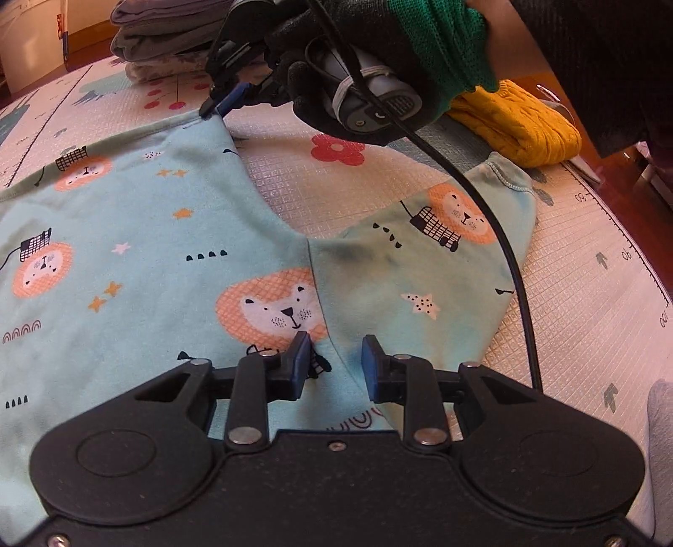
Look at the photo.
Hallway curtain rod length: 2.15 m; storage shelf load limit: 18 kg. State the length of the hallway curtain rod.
2.15 m
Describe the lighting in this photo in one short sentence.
The scene is lit well enough to see the fabric prints clearly.
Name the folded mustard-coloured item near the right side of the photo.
a folded knit garment
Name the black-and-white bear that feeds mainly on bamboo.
giant panda
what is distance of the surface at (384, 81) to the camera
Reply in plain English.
Relative to the camera, the surface at (384, 81) sits at a depth of 14.0 centimeters.
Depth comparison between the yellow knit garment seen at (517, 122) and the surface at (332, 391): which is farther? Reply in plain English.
Checking the yellow knit garment seen at (517, 122) against the surface at (332, 391), the farther from the camera turns out to be the yellow knit garment seen at (517, 122).
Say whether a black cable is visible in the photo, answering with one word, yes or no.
Yes
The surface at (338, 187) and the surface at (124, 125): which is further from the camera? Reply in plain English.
Ranking the surface at (338, 187) and the surface at (124, 125) by depth, the farther comes out as the surface at (124, 125).
